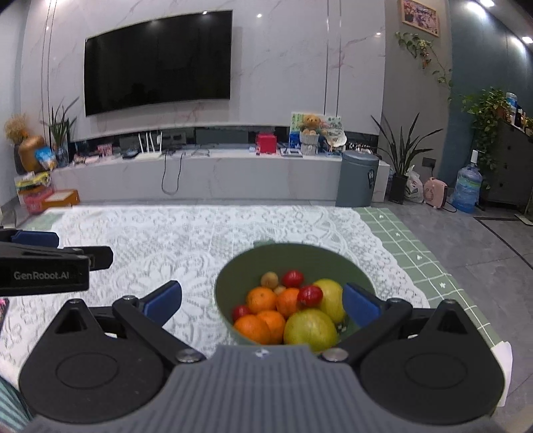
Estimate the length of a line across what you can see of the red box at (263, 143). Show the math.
Real size: about 14.5 cm
Edges: (256, 143), (276, 143)
Size in pixels = 276 - 256 = 20 px
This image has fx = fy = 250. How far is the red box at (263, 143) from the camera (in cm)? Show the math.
Distance = focal length * real size / size in pixels = 250 * 14.5 / 20 = 181.2 cm
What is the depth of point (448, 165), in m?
1.916
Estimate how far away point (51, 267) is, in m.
0.101
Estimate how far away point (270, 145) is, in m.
1.727
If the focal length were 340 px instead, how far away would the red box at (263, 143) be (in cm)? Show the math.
Distance = focal length * real size / size in pixels = 340 * 14.5 / 20 = 246.5 cm
